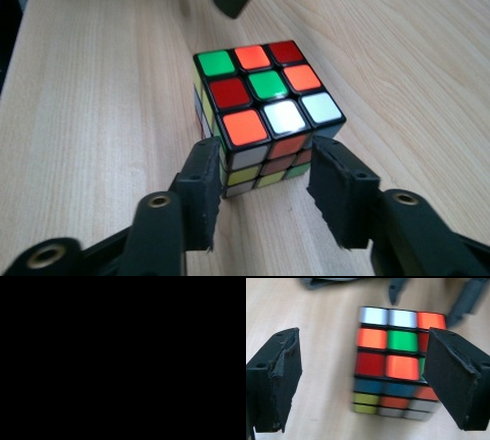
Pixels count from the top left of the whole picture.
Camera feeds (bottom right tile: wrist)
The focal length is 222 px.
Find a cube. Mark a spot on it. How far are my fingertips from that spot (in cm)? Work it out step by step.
Where the fingertips would meet: pixel (369, 353), depth: about 11.2 cm
Cube: pixel (395, 360), depth: about 13.2 cm
Ahead = object depth - fingertip depth = 13.2 - 11.2 = 2.0 cm
Right of the fingertips: about 1.8 cm
Down from the fingertips: about 0.5 cm
Straight-line distance = sqrt(ahead^2 + right^2 + down^2) = sqrt(2.0^2 + 1.8^2 + 0.5^2) = 2.7 cm
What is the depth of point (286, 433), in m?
0.158
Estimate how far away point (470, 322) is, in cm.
21.8
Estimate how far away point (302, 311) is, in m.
0.229
